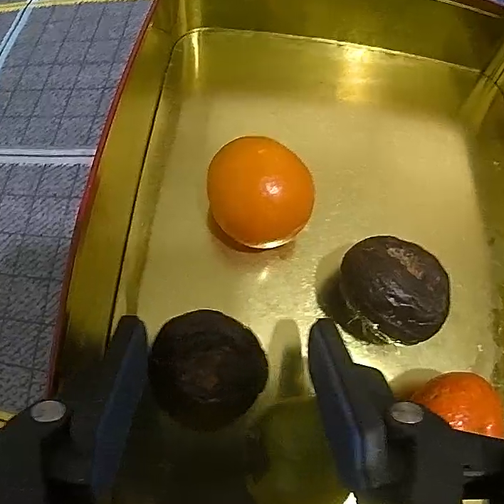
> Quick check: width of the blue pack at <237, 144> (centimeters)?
Not found
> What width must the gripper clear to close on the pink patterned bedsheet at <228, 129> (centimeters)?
Pink patterned bedsheet not visible
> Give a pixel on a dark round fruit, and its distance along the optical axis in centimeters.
<207, 367>, 11.8 cm
